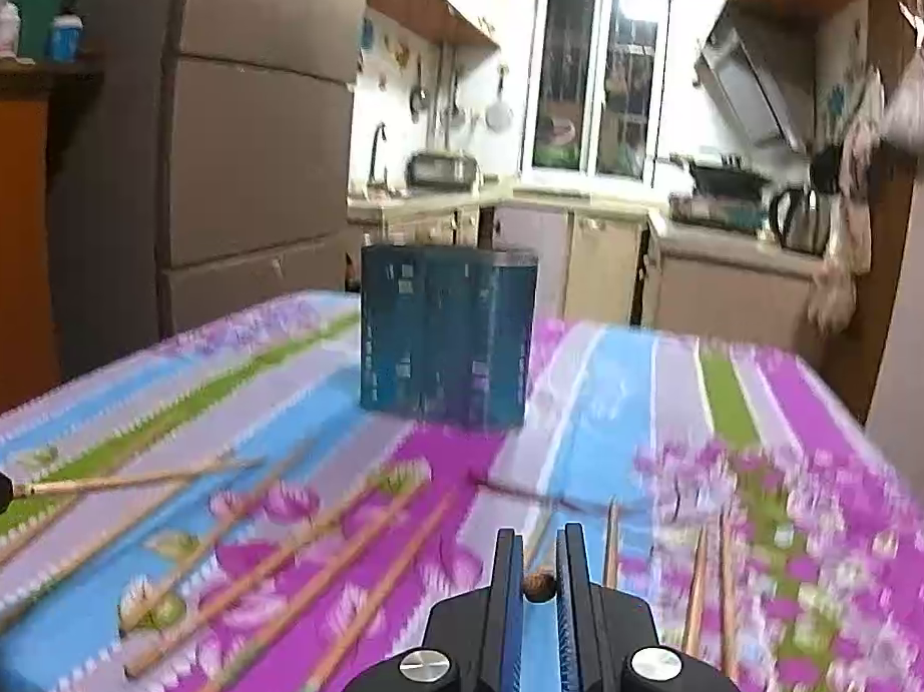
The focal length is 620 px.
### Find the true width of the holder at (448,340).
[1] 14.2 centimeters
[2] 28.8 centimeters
1

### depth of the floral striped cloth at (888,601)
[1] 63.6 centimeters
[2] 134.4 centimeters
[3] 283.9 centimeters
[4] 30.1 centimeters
4

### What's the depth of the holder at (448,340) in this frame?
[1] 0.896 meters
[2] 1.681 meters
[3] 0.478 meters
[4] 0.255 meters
3

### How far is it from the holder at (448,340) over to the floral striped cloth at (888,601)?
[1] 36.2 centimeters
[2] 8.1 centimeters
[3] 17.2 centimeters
1

